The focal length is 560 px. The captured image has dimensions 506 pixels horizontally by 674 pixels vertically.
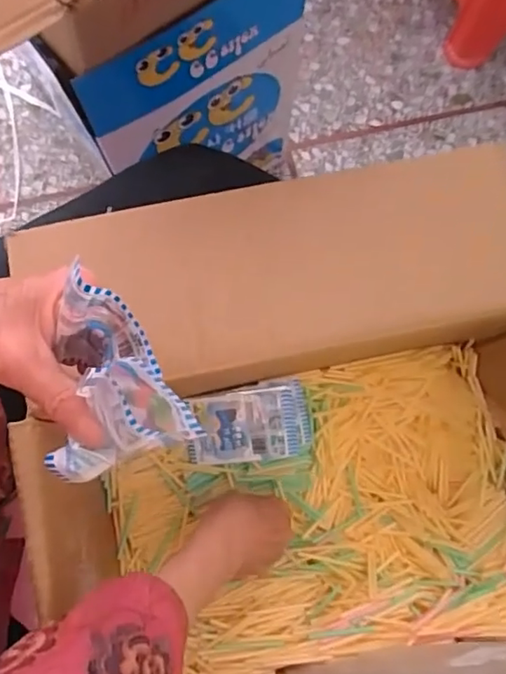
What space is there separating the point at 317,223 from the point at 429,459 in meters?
0.301

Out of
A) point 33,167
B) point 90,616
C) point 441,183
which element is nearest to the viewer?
point 90,616

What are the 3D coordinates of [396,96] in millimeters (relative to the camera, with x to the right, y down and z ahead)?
(283, -475, 1100)

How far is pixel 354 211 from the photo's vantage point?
41.1 cm

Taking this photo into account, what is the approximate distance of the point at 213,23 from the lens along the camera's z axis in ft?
1.964

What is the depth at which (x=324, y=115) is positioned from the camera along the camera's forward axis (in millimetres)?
1094

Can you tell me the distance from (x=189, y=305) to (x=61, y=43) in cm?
29.0

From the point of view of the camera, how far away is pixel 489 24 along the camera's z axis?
1.051m

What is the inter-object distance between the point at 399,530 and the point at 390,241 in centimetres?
30.5

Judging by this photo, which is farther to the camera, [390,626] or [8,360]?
[390,626]

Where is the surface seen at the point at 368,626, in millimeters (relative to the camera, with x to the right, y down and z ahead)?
(103, 257, 508)

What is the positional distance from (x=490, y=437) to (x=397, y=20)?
948 millimetres

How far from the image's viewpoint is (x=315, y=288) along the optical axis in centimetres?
41.6

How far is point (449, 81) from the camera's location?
109.4 centimetres

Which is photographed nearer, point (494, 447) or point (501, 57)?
point (494, 447)

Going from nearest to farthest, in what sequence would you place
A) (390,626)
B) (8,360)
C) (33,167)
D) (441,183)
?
(8,360) → (441,183) → (390,626) → (33,167)

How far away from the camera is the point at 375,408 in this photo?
1.940 ft

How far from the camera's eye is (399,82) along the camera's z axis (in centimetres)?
111.2

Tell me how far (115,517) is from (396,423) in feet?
0.976

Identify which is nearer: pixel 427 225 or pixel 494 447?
pixel 427 225

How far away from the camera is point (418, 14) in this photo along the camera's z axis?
113.1 cm

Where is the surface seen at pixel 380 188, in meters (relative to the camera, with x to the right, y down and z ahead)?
(0.092, -0.108, 0.406)

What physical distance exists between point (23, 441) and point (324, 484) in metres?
0.317
